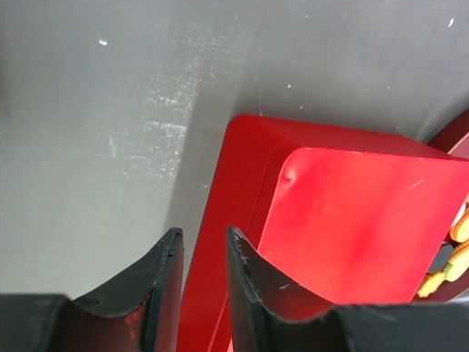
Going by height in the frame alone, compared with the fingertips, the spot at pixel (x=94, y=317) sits lower.
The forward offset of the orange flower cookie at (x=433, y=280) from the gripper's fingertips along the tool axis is 12.5 centimetres.
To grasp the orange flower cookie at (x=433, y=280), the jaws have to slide right.
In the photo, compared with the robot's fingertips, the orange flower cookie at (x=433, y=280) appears lower.
